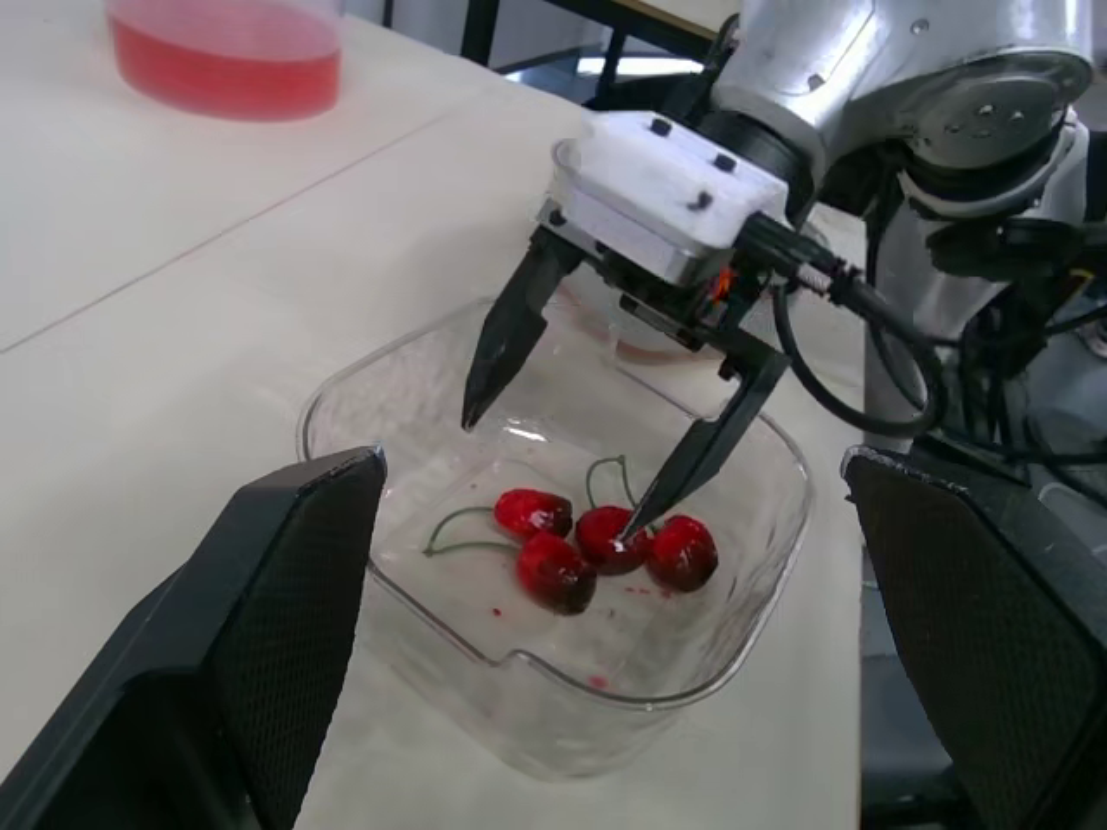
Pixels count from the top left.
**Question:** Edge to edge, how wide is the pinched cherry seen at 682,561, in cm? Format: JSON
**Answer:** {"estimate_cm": 2.9}

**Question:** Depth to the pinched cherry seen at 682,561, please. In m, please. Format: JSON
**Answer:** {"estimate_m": 0.283}

